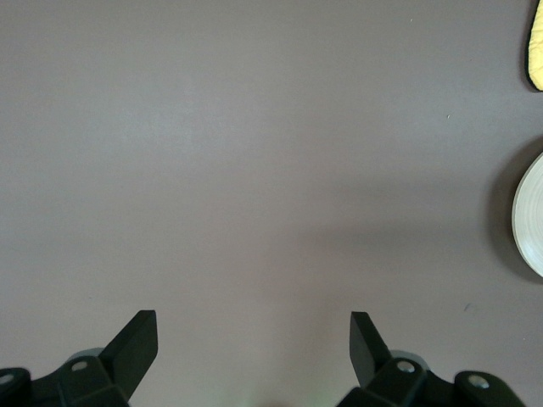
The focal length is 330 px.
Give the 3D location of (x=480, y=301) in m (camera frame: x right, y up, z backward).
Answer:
(0.413, -0.188, -0.652)

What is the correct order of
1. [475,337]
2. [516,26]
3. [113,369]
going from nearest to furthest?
[113,369] < [516,26] < [475,337]

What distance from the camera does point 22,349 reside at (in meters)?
0.691

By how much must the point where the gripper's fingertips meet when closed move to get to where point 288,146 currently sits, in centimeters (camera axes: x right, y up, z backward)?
(3.6, 17.5, -44.4)

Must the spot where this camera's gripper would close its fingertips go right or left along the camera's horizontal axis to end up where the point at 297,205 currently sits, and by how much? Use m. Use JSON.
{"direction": "right", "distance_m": 0.054}

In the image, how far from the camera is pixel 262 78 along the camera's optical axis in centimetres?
59.0

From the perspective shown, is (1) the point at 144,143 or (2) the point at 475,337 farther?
(2) the point at 475,337

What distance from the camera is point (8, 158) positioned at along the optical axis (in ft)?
2.045

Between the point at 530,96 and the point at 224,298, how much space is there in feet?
2.246

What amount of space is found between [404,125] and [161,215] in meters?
0.487

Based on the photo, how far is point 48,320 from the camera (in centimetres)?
67.8

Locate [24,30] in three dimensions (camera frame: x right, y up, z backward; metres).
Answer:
(-0.447, 0.316, -0.586)

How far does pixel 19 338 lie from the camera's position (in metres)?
0.687

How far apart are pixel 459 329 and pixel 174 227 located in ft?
1.994

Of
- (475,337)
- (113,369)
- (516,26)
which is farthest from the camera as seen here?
(475,337)

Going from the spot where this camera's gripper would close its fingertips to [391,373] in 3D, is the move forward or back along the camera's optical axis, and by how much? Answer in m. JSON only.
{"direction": "back", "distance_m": 0.061}

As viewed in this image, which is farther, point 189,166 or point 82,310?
point 82,310

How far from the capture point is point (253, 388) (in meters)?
0.694

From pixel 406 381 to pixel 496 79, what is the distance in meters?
0.665

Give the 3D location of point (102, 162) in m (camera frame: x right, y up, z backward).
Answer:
(-0.327, 0.085, -0.622)

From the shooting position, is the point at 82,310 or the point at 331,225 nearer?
the point at 331,225

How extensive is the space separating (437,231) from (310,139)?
11.94 inches

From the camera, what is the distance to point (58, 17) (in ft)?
1.905

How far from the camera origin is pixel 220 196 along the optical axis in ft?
2.055

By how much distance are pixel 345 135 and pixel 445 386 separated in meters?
0.540

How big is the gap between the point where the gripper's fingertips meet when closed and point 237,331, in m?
0.547

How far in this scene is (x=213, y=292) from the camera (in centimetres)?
66.0
